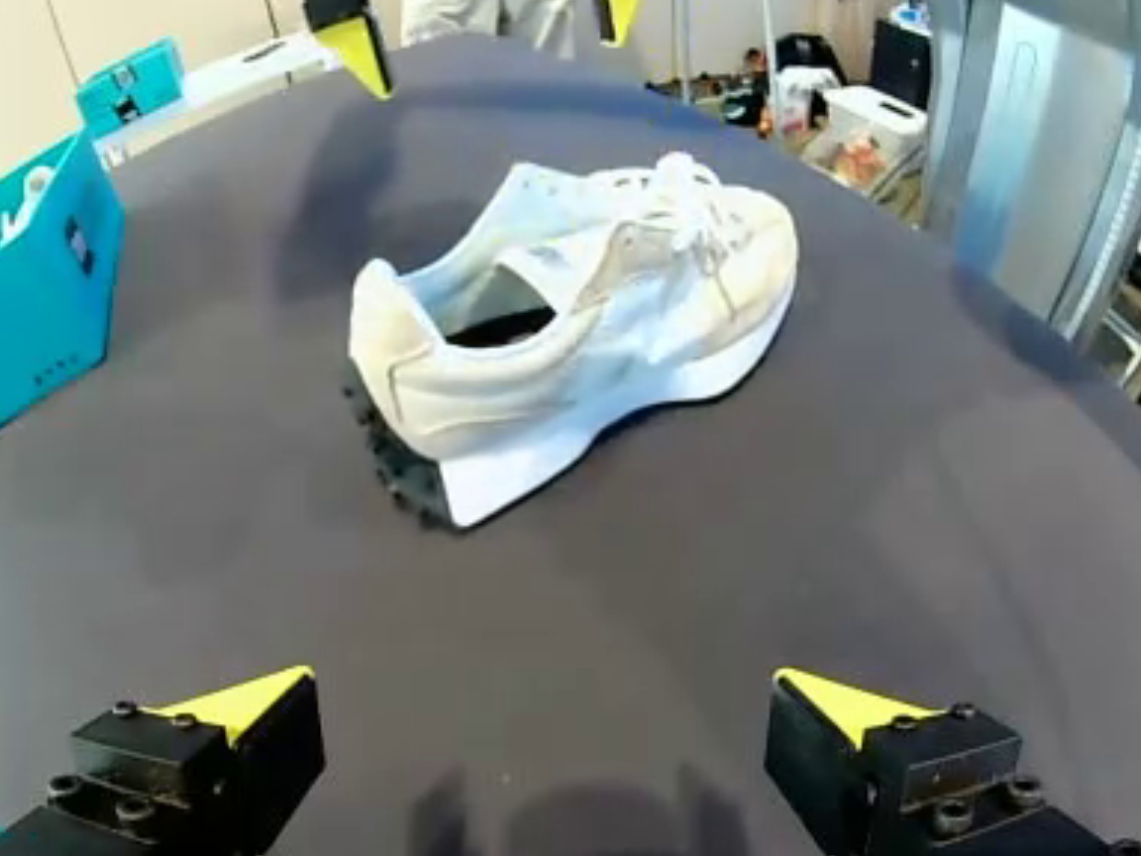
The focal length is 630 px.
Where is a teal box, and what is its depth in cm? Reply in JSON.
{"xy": [141, 84], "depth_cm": 118.7}
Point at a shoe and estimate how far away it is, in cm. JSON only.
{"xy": [634, 286], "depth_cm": 27.5}
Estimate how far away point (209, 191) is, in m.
0.627
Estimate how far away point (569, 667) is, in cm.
25.2
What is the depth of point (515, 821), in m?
0.211
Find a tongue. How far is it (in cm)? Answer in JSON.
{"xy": [557, 266], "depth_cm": 27.7}
